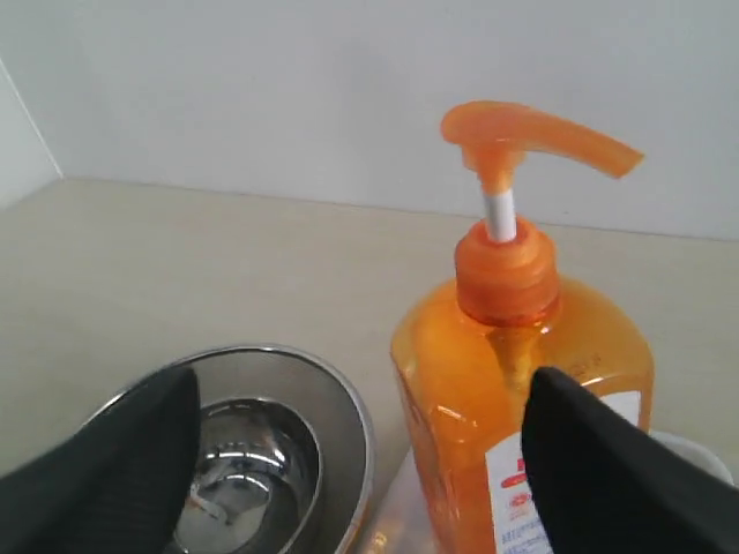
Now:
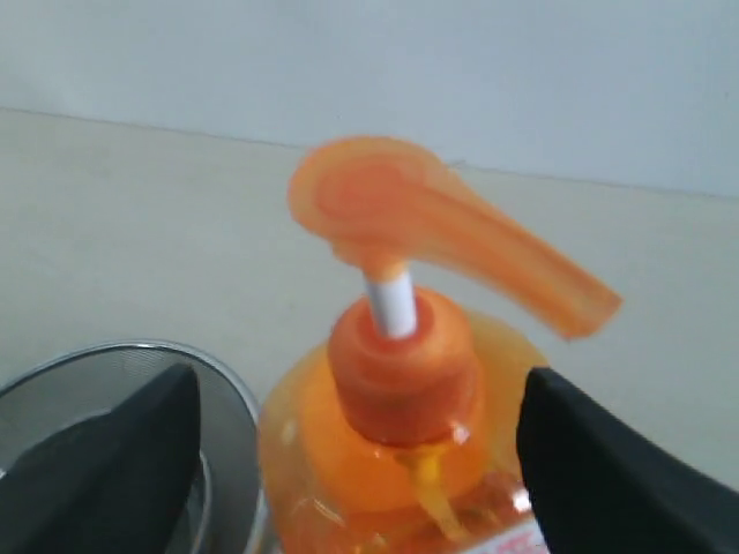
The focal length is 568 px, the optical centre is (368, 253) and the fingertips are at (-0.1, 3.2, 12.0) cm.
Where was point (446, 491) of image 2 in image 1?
[529, 366]
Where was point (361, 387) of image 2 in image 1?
[476, 276]
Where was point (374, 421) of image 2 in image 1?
[483, 302]
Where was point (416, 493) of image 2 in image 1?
[509, 363]
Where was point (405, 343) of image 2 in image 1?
[508, 245]
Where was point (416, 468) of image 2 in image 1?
[509, 343]
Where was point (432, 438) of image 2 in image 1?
[522, 320]
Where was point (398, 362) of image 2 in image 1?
[503, 258]
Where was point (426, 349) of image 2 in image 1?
[522, 249]
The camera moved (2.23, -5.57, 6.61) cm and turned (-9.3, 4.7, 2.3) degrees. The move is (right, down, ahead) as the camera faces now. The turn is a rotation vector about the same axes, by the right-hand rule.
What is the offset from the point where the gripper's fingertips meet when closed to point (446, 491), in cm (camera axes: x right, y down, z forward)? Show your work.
Same point in image 1: (529, 366)
Lens distortion: small
With the camera's turn undone = (529, 366) rotated by (9.3, -4.7, -2.3) degrees = (480, 266)
Parallax in y = 266 - 491 = -225 px
Pixels from centre = 266 - 253 = 13 px
Depth = (focal length · move down - pixels from centre · move ahead) / parallax = (568 · (-5.57) - 13 · 6.61) / (-225) = (-3163.76 - 85.93) / (-225) = -3249.69 / (-225) = 14.4 cm
Right of the camera = (x - centre x) · depth / focal length = (446 - 368) · 14.4 / 568 = 2.0 cm
Down from the camera = (y - centre y) · depth / focal length = (491 - 253) · 14.4 / 568 = 6.0 cm
From the fingertips = (right, down, depth) - fingertips = (2.0, 6.0, 14.4) - (-0.1, 3.2, 12.0) = (2.1, 2.8, 2.4) cm
Would closing now pinch that exact spot? no
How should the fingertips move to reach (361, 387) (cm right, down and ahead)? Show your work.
Same point in image 1: (476, 276)
Lens distortion: small
With the camera's turn undone = (476, 276) rotated by (9.3, -4.7, -2.3) degrees = (428, 180)
Parallax in y = 180 - 387 = -207 px
Pixels from centre = 180 - 253 = -73 px
Depth = (focal length · move down - pixels from centre · move ahead) / parallax = (568 · (-5.57) - (-73) · 6.61) / (-207) = (-3163.76 - (-482.53)) / (-207) = -2681.23 / (-207) = 13.0 cm
Right of the camera = (x - centre x) · depth / focal length = (361 - 368) · 13.0 / 568 = -0.2 cm
Down from the camera = (y - centre y) · depth / focal length = (387 - 253) · 13.0 / 568 = 3.1 cm
From the fingertips = (right, down, depth) - fingertips = (-0.2, 3.1, 13.0) - (-0.1, 3.2, 12.0) = (-0.1, -0.1, 1.0) cm
Would closing now pinch that exact spot? maybe
